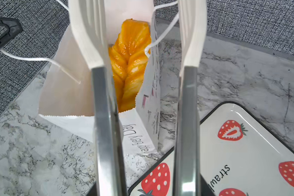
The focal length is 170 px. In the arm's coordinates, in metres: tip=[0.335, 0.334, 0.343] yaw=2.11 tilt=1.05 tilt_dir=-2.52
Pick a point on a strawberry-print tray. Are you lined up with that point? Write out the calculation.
Strawberry-print tray: at (270, 144)
Spot straight below the gripper: (170, 191)
Gap right in the picture: about 0.231 m
Gap up in the picture: about 0.082 m
Picture right, in the arm's axes = (cos(yaw), sin(yaw)) = (cos(2.11), sin(2.11)) = (-0.513, 0.858)
Picture up, in the arm's axes = (-sin(yaw), cos(yaw)) = (-0.858, -0.513)
Move = gap right * picture right + gap up * picture up = 0.231 * (-0.513, 0.858) + 0.082 * (-0.858, -0.513) = (-0.189, 0.156) m
New position = tip + move = (0.335, 0.334) + (-0.189, 0.156) = (0.146, 0.490) m
Distance to move = sqrt((-0.189)^2 + 0.156^2) = 0.245 m
Lined up (within 0.02 m)? 0.245 >= 0.02, so no
